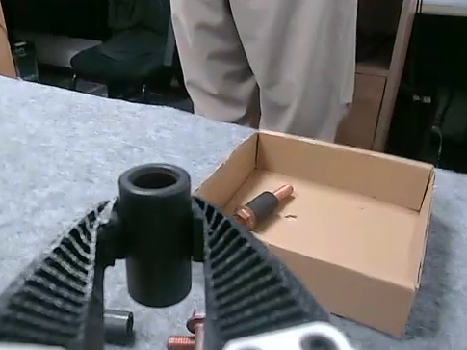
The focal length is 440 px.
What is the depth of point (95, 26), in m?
1.782
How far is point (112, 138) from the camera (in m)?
0.475
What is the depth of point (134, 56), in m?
1.480
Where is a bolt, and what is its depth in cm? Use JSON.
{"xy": [179, 344], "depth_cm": 24.6}
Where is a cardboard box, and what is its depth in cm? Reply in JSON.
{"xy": [350, 230], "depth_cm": 33.4}
